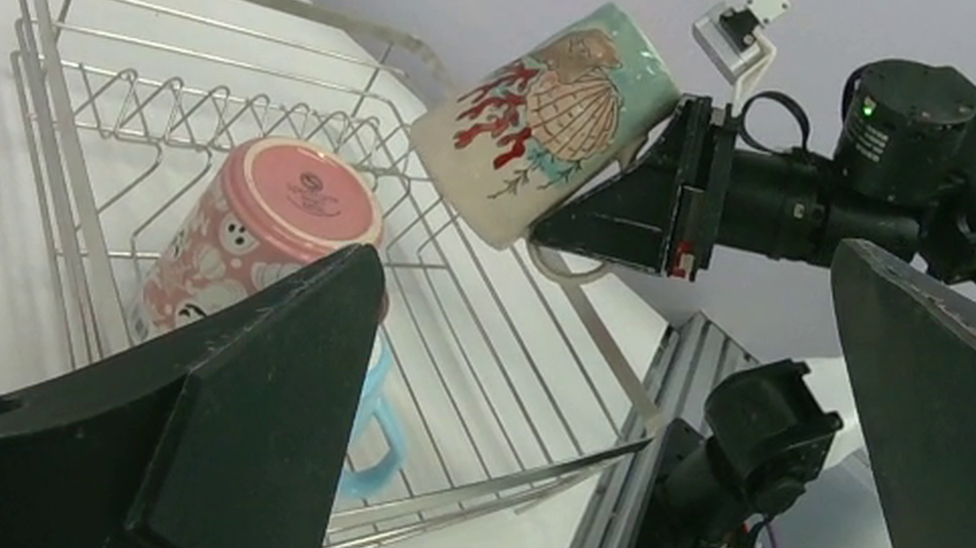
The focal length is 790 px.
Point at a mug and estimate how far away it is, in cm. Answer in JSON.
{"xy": [510, 148], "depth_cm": 42.3}
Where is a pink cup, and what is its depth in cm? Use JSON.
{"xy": [285, 201], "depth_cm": 37.9}
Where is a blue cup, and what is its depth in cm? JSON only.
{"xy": [356, 484], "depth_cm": 39.3}
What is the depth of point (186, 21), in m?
0.690
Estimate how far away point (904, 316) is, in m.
0.113
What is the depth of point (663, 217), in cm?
43.6
